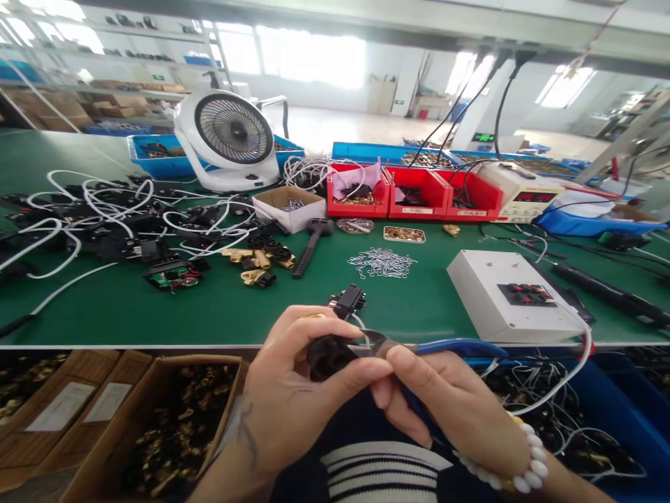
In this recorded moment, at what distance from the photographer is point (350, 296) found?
0.328 m

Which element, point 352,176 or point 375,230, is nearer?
point 375,230

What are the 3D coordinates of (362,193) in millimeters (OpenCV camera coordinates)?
(81, -226, 656)

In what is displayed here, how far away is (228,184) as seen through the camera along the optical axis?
2.319 ft

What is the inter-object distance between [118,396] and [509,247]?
1.223m

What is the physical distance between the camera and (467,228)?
0.611 metres

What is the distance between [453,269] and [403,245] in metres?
0.141

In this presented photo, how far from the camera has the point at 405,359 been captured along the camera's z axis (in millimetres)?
122

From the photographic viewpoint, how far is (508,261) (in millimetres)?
377

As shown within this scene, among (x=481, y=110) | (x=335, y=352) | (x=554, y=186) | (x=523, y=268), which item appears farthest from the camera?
(x=481, y=110)

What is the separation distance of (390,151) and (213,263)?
1069 millimetres

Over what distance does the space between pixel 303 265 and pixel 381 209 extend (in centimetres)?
30.3

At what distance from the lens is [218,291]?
41.6 cm

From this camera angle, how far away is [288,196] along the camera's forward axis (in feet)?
2.087

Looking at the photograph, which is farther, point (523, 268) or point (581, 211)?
point (581, 211)

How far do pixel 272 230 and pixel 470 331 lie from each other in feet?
1.541

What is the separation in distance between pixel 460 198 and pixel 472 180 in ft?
0.260

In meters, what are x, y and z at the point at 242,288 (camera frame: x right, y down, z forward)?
(-0.168, 0.091, 0.415)

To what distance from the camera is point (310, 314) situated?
168 mm

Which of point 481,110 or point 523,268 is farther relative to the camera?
point 481,110

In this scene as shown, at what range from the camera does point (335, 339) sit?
0.457ft

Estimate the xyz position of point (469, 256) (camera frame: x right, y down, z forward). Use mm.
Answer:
(250, 12, 392)

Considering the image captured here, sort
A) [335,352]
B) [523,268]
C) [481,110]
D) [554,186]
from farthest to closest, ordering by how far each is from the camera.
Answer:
[481,110], [554,186], [523,268], [335,352]
